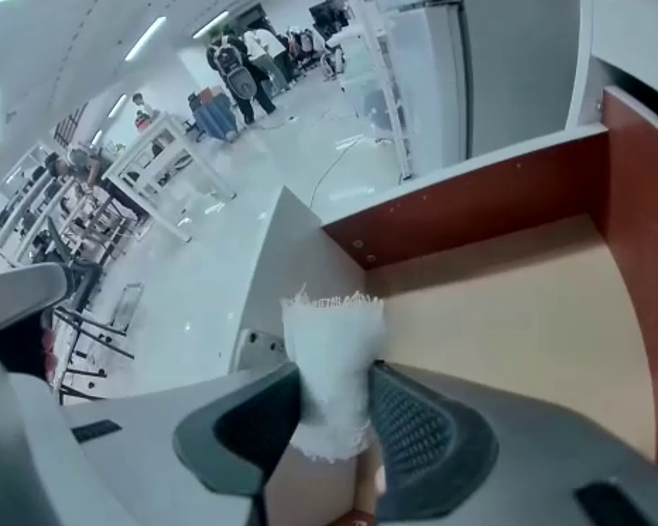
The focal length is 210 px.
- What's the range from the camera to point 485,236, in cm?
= 19.3
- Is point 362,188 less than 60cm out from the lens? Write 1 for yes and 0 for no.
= 0
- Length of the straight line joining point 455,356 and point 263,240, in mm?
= 196
